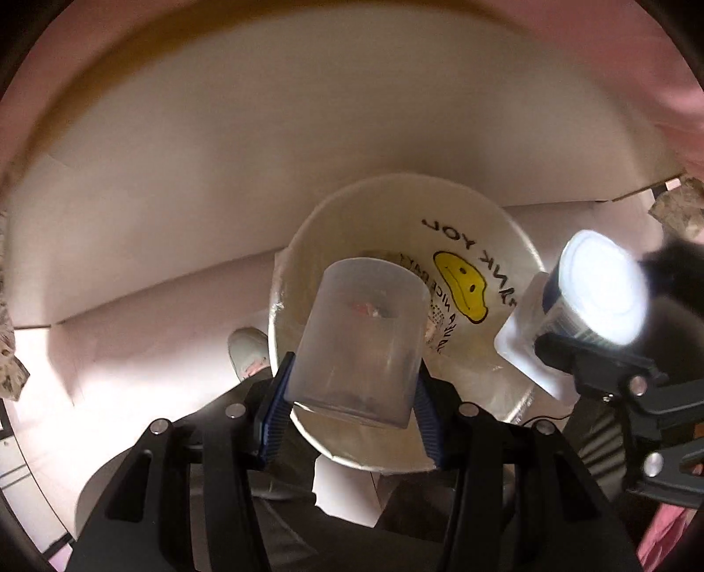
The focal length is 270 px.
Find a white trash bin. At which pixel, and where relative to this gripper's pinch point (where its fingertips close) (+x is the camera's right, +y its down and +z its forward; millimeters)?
(518, 246), offset (148, -77, 79)

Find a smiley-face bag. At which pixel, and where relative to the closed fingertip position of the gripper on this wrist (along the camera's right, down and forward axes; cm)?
[462, 286], offset (14.4, -4.3, 21.2)

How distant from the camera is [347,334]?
85mm

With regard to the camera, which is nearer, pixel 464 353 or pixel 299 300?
pixel 299 300

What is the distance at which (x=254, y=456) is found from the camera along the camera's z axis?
61 mm

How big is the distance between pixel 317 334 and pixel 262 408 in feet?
0.100

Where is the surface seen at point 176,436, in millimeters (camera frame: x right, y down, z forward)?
(-56, 45, 62)

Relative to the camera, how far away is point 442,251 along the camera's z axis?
0.327m

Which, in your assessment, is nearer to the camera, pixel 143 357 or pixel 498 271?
pixel 498 271

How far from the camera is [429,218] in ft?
0.885

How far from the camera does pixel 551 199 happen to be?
1.292ft

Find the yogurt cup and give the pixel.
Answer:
(598, 286)

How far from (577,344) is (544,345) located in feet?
0.049

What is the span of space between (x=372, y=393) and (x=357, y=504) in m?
0.555

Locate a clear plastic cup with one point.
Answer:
(361,339)

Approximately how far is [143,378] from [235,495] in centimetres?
59.2

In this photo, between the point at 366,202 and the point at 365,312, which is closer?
the point at 365,312

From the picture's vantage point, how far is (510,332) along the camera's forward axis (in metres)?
0.121

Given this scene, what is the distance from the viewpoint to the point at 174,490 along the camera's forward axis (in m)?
0.043

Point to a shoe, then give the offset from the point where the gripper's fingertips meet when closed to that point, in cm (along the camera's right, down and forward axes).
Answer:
[248,352], offset (-17.8, 6.6, 28.8)

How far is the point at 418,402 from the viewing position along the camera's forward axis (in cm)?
9.2

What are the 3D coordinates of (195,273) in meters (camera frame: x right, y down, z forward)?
(-0.299, -0.037, 0.439)
